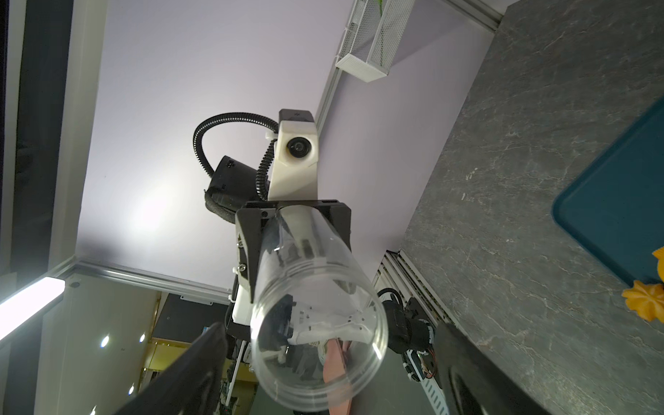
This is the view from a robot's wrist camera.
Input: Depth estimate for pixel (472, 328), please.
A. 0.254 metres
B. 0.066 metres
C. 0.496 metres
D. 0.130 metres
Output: C
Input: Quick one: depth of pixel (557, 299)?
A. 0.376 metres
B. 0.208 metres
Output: A
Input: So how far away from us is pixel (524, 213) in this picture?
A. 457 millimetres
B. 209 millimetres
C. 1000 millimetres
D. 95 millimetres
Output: A
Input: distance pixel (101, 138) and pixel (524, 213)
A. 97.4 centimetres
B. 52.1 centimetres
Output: A
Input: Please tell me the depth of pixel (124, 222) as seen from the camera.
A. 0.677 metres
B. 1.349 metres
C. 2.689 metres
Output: A
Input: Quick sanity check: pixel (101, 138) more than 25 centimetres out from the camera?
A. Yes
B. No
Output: A
